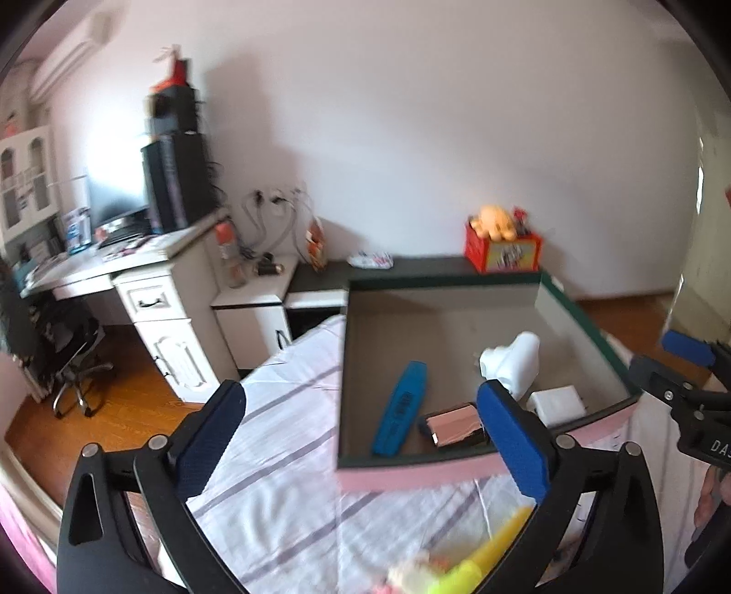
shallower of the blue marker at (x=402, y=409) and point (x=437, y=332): The blue marker at (x=402, y=409).
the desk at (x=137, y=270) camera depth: 73 centimeters.
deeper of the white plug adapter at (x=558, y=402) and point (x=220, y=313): Point (x=220, y=313).
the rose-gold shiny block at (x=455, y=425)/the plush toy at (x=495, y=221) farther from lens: The plush toy.
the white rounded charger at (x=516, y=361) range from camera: 21 centimeters.
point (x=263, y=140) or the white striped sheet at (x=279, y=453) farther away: Point (x=263, y=140).
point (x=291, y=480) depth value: 18 centimeters.
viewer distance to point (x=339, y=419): 18 centimeters.
